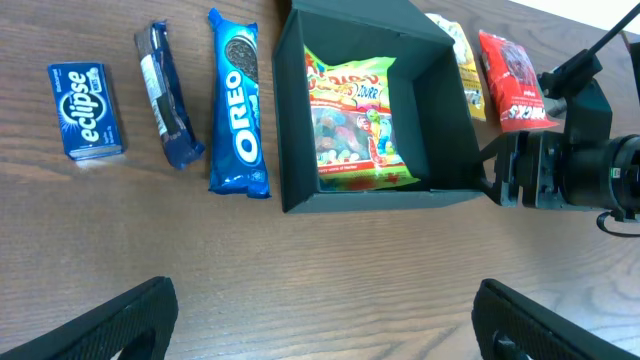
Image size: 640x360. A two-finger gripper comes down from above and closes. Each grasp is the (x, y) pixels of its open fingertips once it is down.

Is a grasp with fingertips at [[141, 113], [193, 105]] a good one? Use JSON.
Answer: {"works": true}

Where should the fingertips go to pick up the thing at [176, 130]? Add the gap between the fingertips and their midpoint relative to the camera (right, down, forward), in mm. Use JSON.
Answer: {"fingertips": [[136, 103], [194, 95]], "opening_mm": 50, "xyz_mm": [-145, -75, 301]}

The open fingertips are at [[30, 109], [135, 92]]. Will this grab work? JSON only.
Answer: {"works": true}

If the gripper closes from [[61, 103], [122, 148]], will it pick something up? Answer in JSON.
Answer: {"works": false, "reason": "too_narrow"}

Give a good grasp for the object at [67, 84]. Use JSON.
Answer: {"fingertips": [[46, 119], [129, 111]]}

